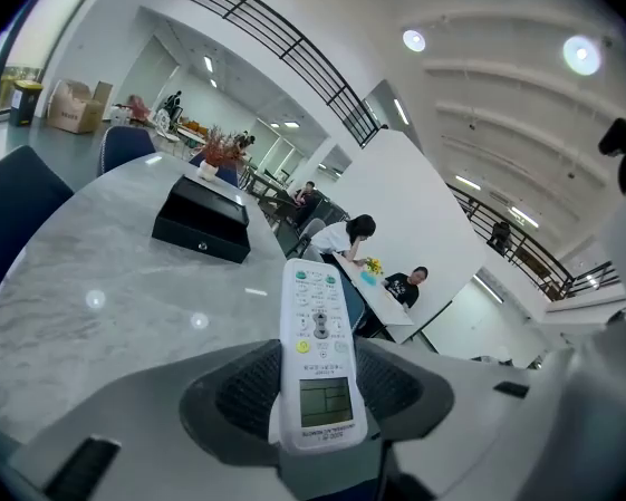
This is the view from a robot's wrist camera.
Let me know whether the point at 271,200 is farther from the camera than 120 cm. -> yes
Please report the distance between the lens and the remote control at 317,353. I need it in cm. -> 9.3 cm
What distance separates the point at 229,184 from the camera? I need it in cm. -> 94.5 cm
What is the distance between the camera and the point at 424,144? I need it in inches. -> 177.5 in
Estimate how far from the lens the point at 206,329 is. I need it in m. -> 0.243 m
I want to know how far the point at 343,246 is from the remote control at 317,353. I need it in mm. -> 1401 mm
